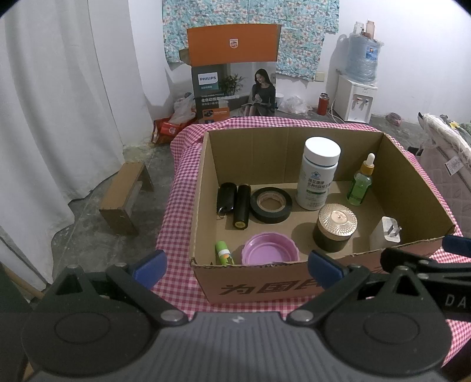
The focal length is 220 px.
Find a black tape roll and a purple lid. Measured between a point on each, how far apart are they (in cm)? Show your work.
Black tape roll: at (270, 217), depth ≈ 32.1 cm
Purple lid: at (267, 247), depth ≈ 29.0 cm
Gap across the image ≈ 4.0 cm
Depth gap = 32.1 - 29.0 = 3.1 cm
Straight-line distance = √(gap across the image² + depth gap²) = √(4.0² + 3.1²) = 5.1 cm
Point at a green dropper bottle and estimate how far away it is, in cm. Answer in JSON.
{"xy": [362, 179], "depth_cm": 30.7}
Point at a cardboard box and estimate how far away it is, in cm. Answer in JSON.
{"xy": [260, 157], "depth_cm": 35.0}
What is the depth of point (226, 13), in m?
1.19
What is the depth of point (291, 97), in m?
1.66
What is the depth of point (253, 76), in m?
1.00
